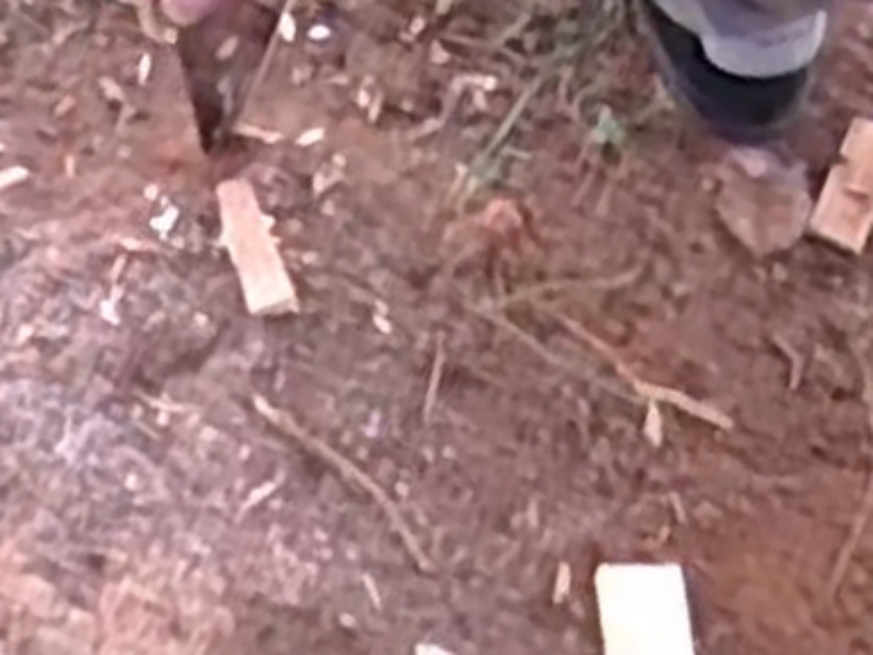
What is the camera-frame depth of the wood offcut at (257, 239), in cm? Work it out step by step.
Edges: (230, 179), (275, 317)
Physical span parallel to the image plane ≈ 6.7 cm
Apparent span = √((275 − 230)² + (317 − 179)²) = 145 px
Focal length ≈ 1770 px
Distance from the camera = focal length × physical span / apparent span = 1770 × 6.7 / 145 = 81.8 cm
